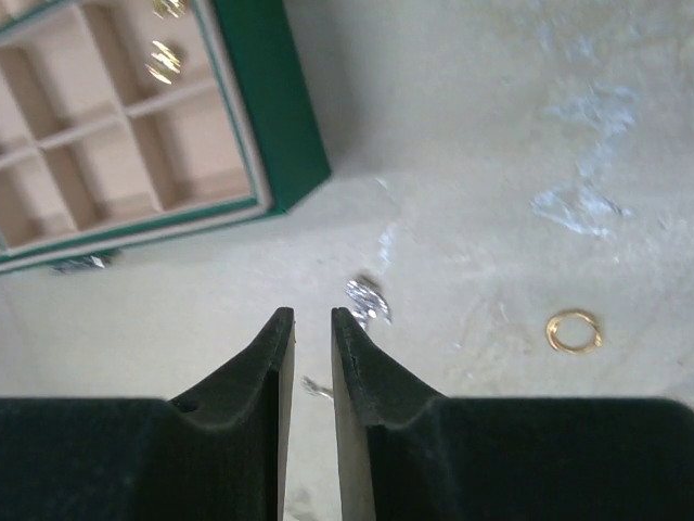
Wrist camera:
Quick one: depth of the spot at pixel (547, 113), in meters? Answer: About 0.189 meters
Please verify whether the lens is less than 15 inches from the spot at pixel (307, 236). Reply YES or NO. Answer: YES
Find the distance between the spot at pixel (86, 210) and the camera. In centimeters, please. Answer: About 20.8 centimeters
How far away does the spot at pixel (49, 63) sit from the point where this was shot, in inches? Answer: About 7.5 inches
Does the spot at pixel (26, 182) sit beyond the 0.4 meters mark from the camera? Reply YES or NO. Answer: NO
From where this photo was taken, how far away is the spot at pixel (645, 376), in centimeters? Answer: About 22.1 centimeters
